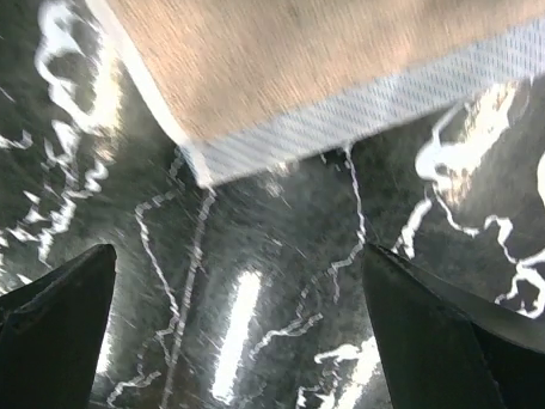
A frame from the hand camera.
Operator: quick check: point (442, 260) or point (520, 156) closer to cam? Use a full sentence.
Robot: Between point (520, 156) and point (442, 260), the nearer to the camera turns out to be point (520, 156).
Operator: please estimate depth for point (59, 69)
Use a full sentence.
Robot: Point (59, 69) is at a depth of 15.0 cm.
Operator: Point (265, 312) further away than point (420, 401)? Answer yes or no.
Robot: yes
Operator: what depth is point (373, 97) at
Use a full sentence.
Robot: Point (373, 97) sits 15.1 cm from the camera.
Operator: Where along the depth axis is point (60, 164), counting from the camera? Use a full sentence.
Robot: The estimated depth of point (60, 164) from the camera is 16.9 cm.
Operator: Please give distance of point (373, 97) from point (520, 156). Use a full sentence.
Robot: Point (520, 156) lies at a distance from point (373, 97) of about 5.4 cm.
